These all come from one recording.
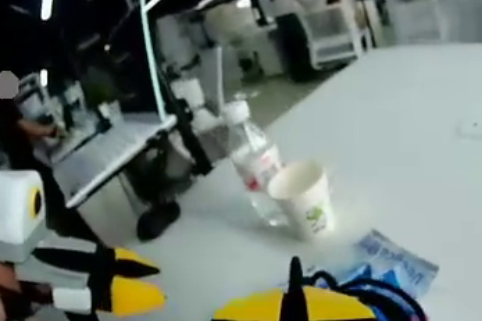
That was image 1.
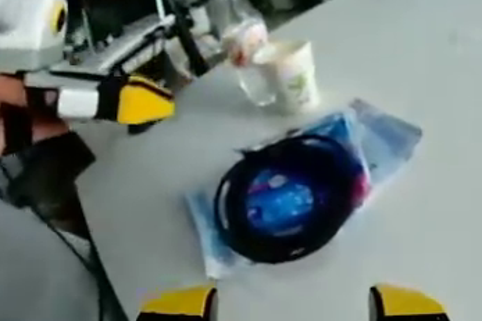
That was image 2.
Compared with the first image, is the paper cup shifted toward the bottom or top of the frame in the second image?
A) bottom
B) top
B
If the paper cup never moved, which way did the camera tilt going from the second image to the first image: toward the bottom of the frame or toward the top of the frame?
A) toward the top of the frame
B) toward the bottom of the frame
A
